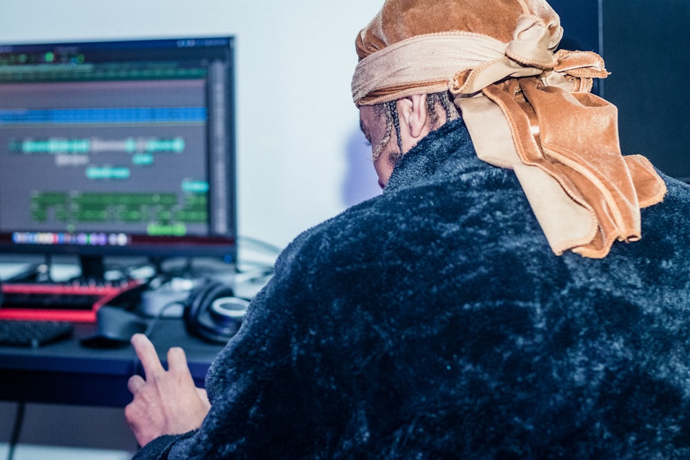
What distance separates the headphones at (214,312) from the camera, in metres?
~1.77 m
What's the overall length of the computer mouse at (114,327), in metres?
~0.12 m
Find the depth of the computer mouse at (114,327). (Unit: metres)
~1.72 m
